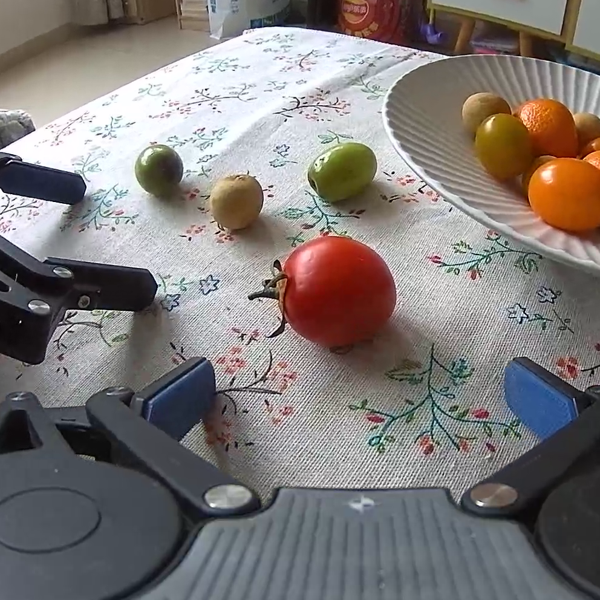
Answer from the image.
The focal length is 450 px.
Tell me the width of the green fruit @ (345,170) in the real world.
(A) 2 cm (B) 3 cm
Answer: B
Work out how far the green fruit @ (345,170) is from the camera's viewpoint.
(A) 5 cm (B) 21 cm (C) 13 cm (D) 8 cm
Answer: B
